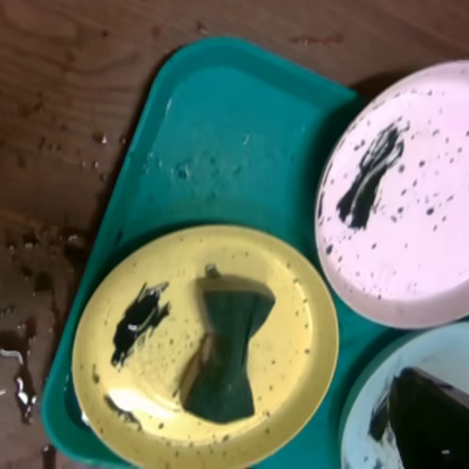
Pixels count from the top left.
### Of the two objects the turquoise tray located at (245, 117) and the white plate located at (418, 262), which is at the greater distance from the gripper's fingertips?
The white plate

### Which way must the yellow-green plate located at (158, 437) move to reach the turquoise tray located at (245, 117), left or right?
Right

### quick one: in the image, would the yellow-green plate located at (158, 437) go down or up to get to the white plate located at (418, 262)?
Up

### Would going 60 mm forward take the gripper's fingertips beyond the yellow-green plate located at (158, 437)?
No

